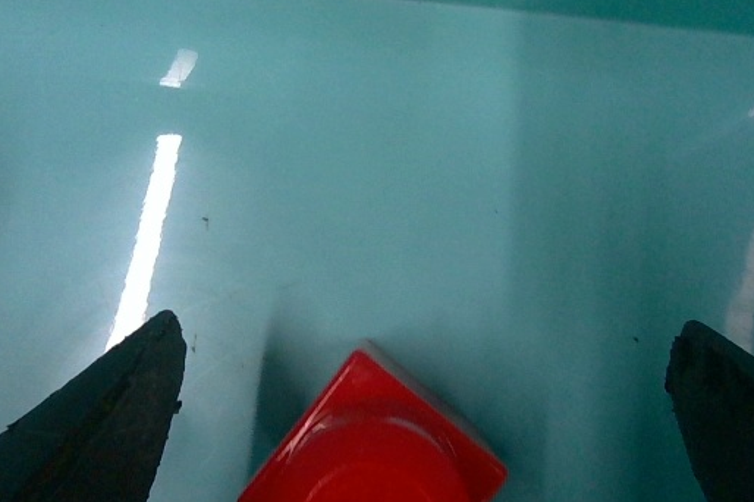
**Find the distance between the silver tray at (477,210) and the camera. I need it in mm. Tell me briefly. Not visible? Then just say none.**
none

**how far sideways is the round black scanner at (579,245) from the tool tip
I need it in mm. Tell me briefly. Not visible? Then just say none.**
none

